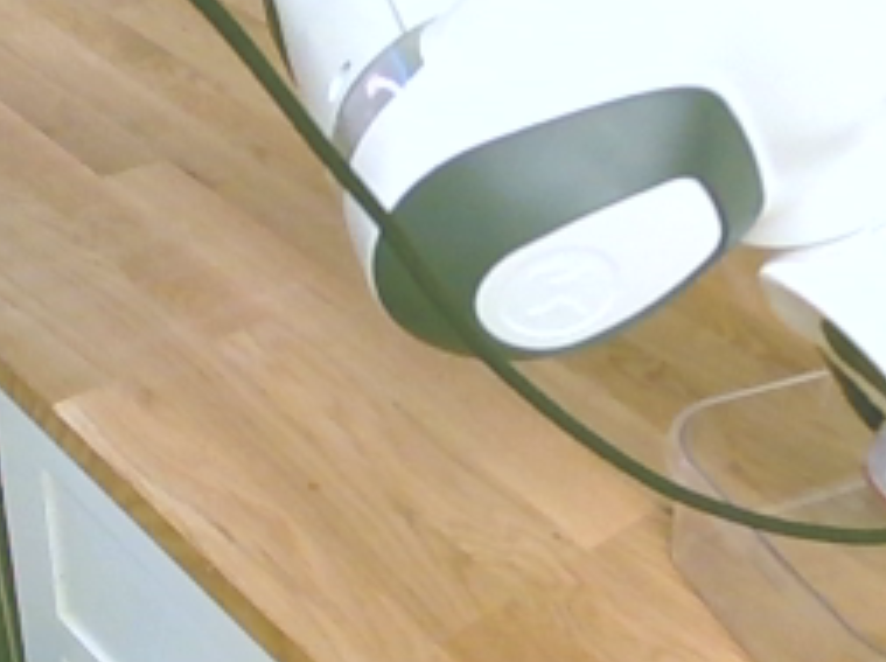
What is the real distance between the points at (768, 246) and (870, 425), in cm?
21.3
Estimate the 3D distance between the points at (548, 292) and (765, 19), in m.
0.09
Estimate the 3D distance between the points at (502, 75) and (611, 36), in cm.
3.0
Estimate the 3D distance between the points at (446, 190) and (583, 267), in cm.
4.5
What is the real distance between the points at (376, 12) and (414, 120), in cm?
5.3
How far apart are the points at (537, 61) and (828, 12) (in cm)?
7.3
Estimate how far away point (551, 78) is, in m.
0.35
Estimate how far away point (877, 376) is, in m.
0.42
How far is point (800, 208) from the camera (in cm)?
40.1
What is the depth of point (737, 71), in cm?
35.4
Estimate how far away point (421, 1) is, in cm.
39.3
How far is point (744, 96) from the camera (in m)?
0.36
